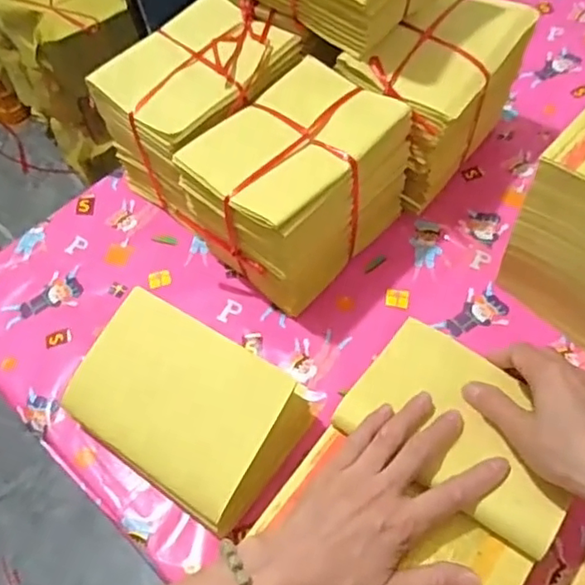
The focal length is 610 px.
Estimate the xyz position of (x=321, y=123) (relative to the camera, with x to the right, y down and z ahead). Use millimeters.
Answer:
(23, -139, 498)

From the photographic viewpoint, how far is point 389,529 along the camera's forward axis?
0.376m

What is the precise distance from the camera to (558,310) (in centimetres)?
51.9

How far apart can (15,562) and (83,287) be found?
80.8cm

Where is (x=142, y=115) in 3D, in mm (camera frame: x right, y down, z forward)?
(-129, -153, 525)

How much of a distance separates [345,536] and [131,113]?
1.263 feet

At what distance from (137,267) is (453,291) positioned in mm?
304

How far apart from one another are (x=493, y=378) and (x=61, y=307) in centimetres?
38.9

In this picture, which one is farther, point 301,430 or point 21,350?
point 21,350

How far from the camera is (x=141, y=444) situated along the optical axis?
458 millimetres

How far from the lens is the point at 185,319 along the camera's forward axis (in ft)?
1.554

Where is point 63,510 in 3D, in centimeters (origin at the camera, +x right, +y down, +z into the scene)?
(-44.2, 42.1, 117.4)

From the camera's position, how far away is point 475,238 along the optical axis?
59.7cm

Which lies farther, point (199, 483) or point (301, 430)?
point (301, 430)

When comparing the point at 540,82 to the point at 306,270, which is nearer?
the point at 306,270

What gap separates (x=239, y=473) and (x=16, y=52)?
137.7 cm

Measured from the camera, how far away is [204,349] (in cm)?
46.3

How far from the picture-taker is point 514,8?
56.8 cm

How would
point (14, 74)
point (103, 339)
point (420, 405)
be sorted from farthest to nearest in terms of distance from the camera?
point (14, 74)
point (103, 339)
point (420, 405)

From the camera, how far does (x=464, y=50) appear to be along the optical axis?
54.3cm

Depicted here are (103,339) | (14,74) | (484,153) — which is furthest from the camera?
(14,74)

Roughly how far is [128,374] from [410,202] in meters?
0.320

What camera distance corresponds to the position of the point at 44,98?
1460mm
